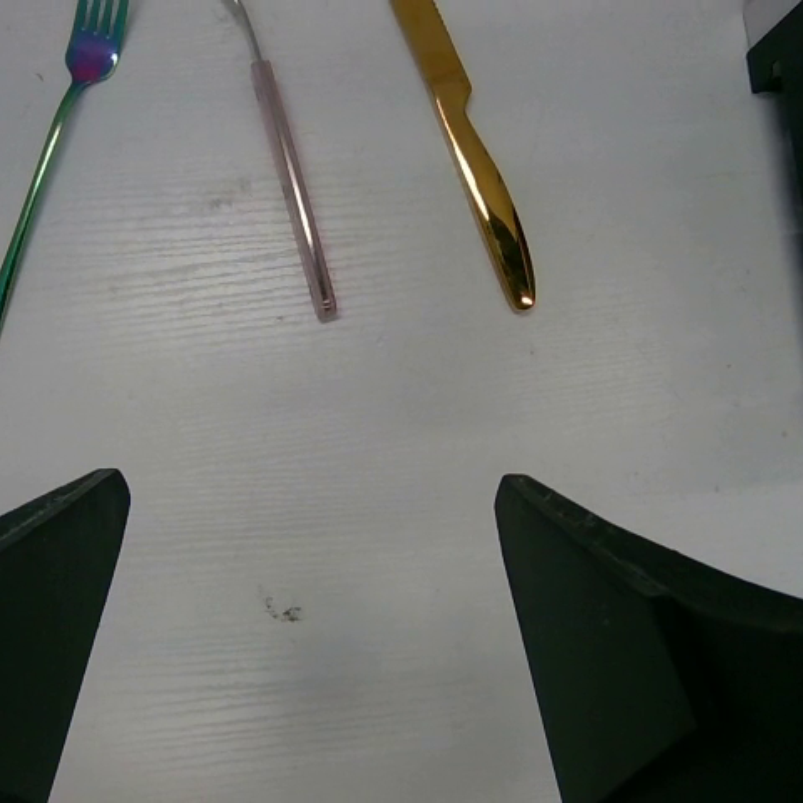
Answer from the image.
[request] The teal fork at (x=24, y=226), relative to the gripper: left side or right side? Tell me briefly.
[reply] Left, no doubt.
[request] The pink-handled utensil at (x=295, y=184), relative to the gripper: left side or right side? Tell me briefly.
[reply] Left, no doubt.
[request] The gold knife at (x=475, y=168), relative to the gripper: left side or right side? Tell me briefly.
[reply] Right, no doubt.
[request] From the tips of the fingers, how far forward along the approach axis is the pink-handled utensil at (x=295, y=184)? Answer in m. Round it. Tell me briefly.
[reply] 0.18 m more.
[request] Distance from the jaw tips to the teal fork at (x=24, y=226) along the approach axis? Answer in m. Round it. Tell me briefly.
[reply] 0.17 m along the approach axis.
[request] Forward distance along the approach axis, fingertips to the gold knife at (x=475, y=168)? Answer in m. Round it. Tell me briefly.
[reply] Roughly 0.19 m.
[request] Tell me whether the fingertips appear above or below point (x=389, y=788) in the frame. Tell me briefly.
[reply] The fingertips appear above point (x=389, y=788) in the frame.
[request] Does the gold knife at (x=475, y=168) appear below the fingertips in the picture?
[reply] No.
